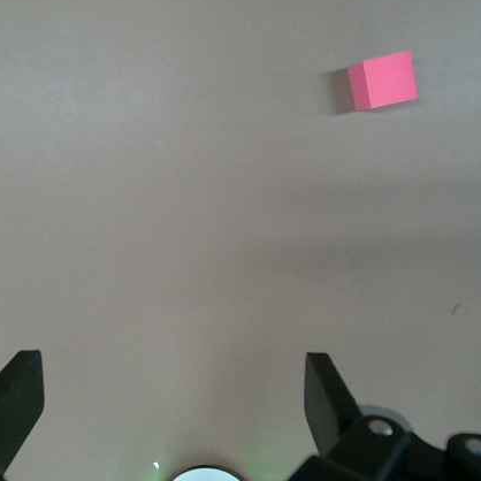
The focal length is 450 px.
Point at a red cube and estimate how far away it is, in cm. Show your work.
Pixel: (383, 81)
Edge pixels: (352, 87), (413, 74)
Apparent span = sqrt((413 - 352)^2 + (87 - 74)^2) = 62 px
Actual span ≈ 7.5 cm
Distance = focal length * actual span / apparent span = 450 * 7.5 / 62 = 54.4 cm
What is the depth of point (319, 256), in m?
0.650
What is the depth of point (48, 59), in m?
0.610
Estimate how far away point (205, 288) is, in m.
0.662
